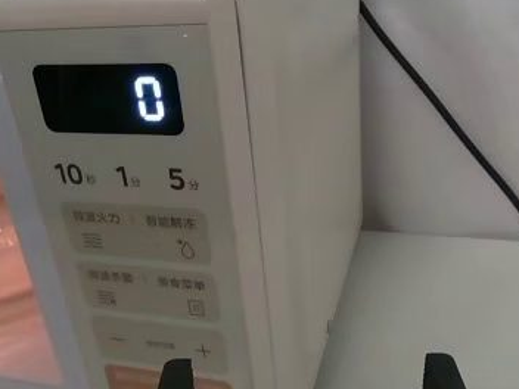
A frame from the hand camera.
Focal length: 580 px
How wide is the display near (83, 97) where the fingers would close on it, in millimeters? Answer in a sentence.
The width of the display near (83, 97) is 23 mm.

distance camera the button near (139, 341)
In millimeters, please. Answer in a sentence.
From the lens, the button near (139, 341) is about 235 mm away.

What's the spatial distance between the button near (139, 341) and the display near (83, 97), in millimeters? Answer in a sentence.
From the button near (139, 341) to the display near (83, 97) it is 102 mm.

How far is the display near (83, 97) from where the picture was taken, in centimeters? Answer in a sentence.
The camera sees the display near (83, 97) at a depth of 19.1 cm.

